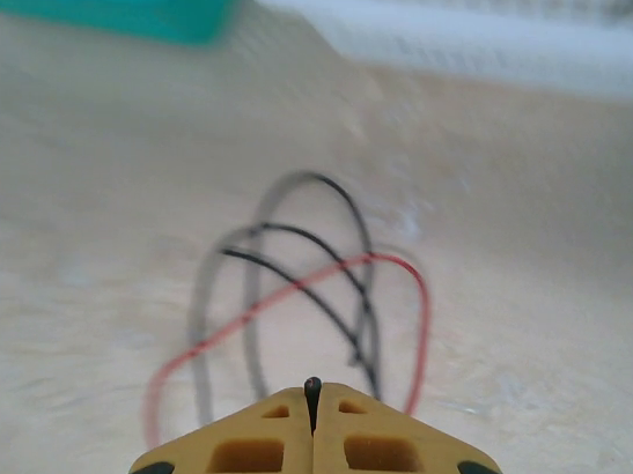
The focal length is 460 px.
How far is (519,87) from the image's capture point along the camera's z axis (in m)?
0.280

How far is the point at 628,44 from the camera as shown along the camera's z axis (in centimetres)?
17.0

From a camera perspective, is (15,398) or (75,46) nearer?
(15,398)

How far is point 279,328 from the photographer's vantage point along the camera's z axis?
0.276 metres

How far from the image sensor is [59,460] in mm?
282

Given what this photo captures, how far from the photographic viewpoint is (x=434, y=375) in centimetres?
25.8

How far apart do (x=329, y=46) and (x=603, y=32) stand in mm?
174

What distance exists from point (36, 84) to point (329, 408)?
0.362 m

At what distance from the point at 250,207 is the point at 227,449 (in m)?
0.230

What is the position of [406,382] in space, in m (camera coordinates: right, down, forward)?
(0.052, 0.083, 0.259)

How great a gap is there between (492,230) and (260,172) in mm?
147

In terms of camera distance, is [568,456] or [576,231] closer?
[568,456]

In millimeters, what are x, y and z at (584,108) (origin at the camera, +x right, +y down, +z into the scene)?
(160, -77, 272)

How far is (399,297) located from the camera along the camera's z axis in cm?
26.9

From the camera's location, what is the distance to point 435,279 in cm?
26.8

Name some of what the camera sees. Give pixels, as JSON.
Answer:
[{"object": "cables", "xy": [300, 284]}]

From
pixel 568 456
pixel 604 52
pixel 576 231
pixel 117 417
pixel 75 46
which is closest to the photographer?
pixel 604 52

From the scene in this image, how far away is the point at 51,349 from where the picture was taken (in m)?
0.297
